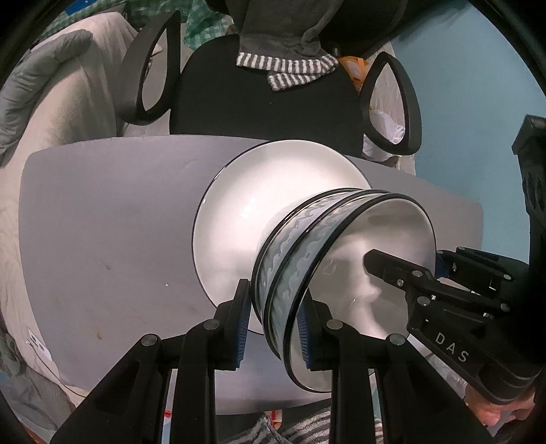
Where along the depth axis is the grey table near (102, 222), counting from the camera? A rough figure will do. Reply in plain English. Along the camera's viewing axis, the grey table near (102, 222) is 153 mm out.
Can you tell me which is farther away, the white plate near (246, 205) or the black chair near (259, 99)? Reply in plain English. Depth comparison of the white plate near (246, 205) and the black chair near (259, 99): the farther is the black chair.
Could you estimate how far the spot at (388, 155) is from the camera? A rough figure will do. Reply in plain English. The z-distance from the camera to the spot at (388, 155) is 631 mm.
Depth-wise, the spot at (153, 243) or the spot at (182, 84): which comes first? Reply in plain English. In the depth comparison of the spot at (153, 243) and the spot at (182, 84), the closer one is the spot at (153, 243).
